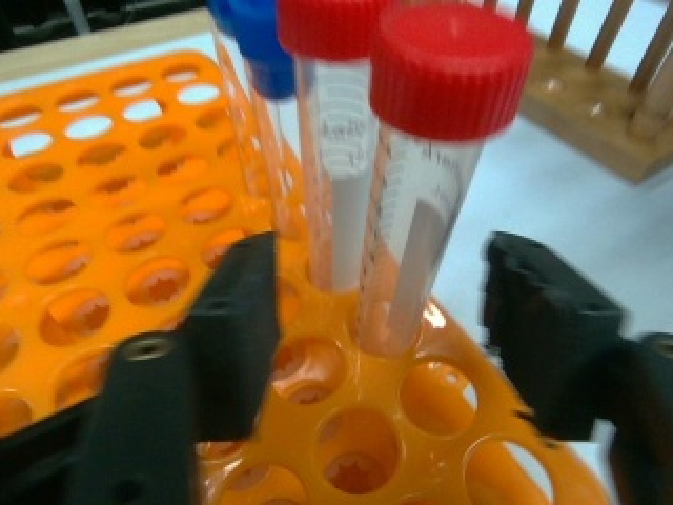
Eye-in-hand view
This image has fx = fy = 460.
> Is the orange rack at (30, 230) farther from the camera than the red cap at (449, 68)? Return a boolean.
True
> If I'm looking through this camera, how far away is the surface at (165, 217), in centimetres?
14.4 centimetres.
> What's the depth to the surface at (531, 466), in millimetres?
140 millimetres.
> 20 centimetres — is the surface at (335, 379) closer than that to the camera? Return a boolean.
True
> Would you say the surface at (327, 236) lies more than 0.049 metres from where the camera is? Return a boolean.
True
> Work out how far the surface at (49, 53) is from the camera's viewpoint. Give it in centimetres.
36.5 centimetres.
